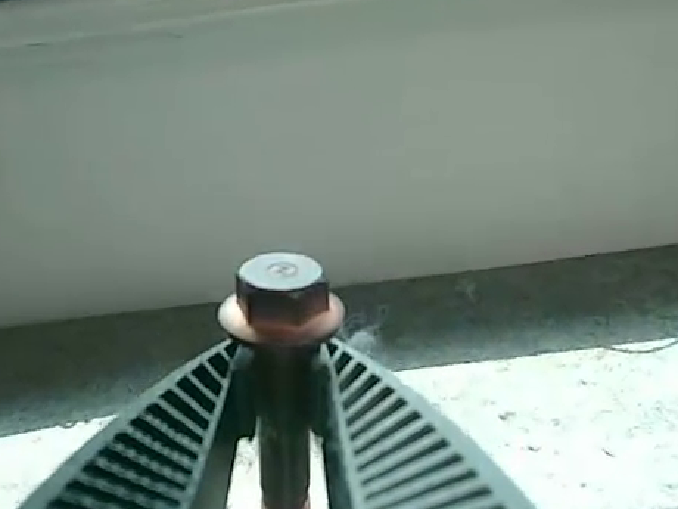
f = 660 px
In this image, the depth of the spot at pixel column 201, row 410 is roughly 10.6 centimeters.
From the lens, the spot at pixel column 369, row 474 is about 9.2 centimeters away.
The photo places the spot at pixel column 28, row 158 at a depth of 50.3 centimeters.
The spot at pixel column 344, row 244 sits 56.5 centimeters from the camera.
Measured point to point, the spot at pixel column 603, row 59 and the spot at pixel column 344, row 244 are 24.2 centimeters apart.
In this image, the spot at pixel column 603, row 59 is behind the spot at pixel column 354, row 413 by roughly 39.8 centimeters.
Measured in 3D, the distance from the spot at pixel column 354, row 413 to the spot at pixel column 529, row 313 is 44.5 centimeters.
